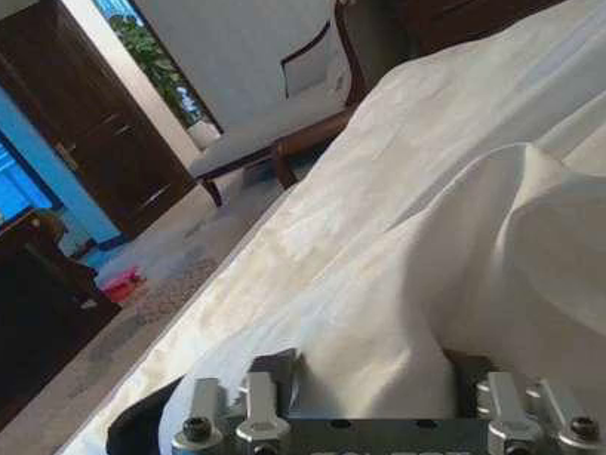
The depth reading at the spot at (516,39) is 4 feet.
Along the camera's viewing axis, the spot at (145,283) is 12 feet out.
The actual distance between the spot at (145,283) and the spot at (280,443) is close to 13 feet.
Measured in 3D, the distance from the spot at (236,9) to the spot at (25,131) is 7 feet.
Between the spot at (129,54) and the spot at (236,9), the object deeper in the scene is the spot at (129,54).
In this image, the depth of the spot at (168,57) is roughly 15 feet.
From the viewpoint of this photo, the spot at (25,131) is 16 feet away.
